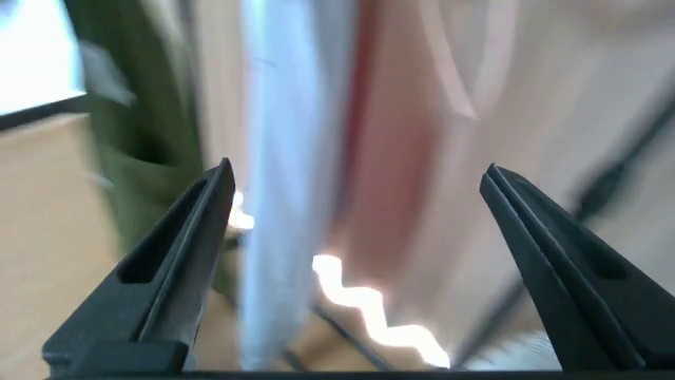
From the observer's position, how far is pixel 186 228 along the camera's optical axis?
0.10m

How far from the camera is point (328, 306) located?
1045 millimetres

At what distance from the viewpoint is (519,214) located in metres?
0.11

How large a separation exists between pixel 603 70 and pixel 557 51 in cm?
6.0

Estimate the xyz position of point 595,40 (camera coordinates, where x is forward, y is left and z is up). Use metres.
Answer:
(0.425, -0.323, 0.188)

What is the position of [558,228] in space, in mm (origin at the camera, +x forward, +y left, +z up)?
(102, -66, -11)

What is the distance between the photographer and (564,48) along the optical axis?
450 millimetres

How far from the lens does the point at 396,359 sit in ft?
3.12

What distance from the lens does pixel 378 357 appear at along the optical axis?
0.95m

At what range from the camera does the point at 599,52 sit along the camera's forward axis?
1.405 feet

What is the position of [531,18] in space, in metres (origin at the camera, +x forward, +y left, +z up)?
(0.456, -0.261, 0.231)

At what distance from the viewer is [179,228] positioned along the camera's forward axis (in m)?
0.10

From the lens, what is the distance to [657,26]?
38.3cm
